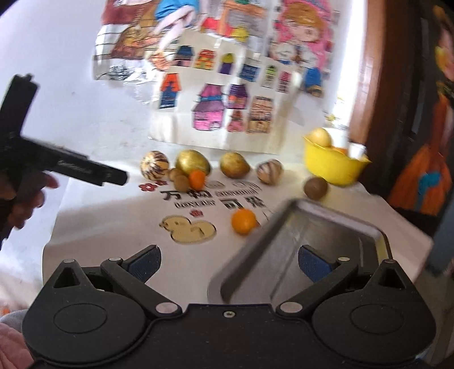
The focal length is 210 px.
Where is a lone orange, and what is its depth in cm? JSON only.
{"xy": [243, 221], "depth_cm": 26.8}
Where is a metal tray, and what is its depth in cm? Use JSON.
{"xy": [286, 255], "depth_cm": 25.2}
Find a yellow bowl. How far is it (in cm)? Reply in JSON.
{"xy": [333, 166], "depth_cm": 49.6}
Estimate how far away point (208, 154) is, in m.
0.502
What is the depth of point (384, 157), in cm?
66.5
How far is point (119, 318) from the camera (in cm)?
4.6
